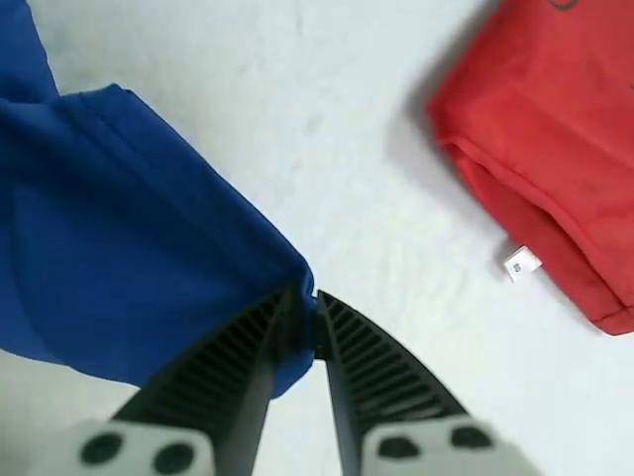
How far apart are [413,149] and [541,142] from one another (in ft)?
0.18

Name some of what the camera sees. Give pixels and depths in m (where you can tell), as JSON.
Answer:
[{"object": "blue shirt", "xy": [120, 228]}, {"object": "small white label", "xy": [522, 264], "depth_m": 0.224}, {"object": "red shirt", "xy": [545, 130], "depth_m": 0.199}]

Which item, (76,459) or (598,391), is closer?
(76,459)

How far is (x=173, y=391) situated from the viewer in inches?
3.52

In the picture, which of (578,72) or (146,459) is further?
(578,72)

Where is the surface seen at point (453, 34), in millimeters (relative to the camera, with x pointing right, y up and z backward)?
(60, 97, -214)

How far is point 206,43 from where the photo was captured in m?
0.20

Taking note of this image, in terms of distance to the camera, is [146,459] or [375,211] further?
[375,211]

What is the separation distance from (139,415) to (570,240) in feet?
0.65

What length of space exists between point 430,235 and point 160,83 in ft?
0.46

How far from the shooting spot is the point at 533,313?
234 millimetres

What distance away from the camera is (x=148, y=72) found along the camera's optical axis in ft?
0.63

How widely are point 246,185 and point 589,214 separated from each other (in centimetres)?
15.8

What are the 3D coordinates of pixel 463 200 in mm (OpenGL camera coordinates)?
(67, 19, -222)

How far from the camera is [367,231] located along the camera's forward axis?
0.703ft

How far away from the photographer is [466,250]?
224mm

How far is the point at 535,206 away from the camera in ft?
0.68

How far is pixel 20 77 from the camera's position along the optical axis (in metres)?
0.17
